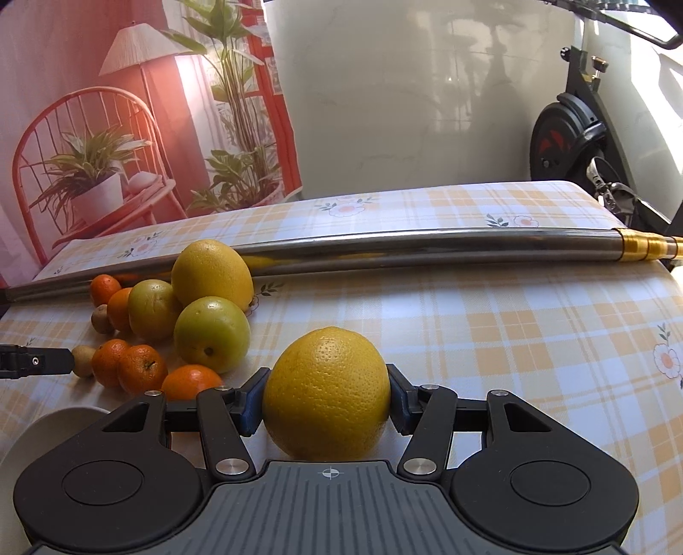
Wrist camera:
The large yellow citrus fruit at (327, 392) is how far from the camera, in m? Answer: 0.099 m
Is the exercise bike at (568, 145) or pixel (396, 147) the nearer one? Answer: the exercise bike at (568, 145)
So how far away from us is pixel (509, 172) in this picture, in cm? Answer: 113.6 cm
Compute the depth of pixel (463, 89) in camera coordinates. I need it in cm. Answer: 95.2 cm
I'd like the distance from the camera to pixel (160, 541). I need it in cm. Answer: 3.5 cm
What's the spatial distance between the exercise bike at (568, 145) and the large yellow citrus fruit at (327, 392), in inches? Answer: 42.4 in
